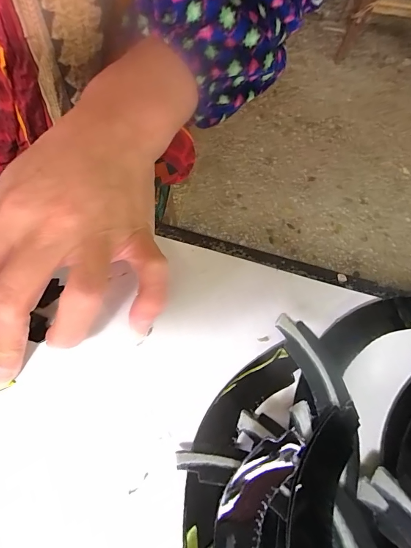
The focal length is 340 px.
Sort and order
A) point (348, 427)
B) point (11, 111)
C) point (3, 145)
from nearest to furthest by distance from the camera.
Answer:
point (348, 427) → point (11, 111) → point (3, 145)

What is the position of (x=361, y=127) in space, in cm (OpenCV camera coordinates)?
(54.9, -51.4, 119.2)

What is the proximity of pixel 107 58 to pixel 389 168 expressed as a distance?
1.137 m

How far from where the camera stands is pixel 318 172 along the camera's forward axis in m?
1.102

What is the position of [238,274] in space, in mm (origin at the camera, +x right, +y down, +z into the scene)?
(18, 0, 184)

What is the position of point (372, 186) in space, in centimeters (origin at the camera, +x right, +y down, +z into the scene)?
(53.9, -28.2, 109.4)

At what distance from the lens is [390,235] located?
102.9 centimetres

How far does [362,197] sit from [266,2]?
0.983 meters

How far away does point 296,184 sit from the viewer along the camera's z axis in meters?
1.089

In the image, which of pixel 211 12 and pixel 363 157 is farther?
pixel 363 157

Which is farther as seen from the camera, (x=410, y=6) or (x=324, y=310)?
(x=410, y=6)

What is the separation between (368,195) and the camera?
108.1 cm

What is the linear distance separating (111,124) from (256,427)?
0.164m

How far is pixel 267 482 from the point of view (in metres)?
0.134

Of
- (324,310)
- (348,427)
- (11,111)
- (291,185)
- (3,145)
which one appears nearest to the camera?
(348,427)

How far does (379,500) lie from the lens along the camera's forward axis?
0.137 meters

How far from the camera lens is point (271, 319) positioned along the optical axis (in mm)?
175

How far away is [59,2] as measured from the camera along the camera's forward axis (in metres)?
0.188

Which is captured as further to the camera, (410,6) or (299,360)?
(410,6)

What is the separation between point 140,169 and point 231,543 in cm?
17.6

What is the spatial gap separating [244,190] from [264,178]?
3.31 inches

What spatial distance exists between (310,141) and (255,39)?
103.8 cm

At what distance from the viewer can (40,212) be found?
0.148m
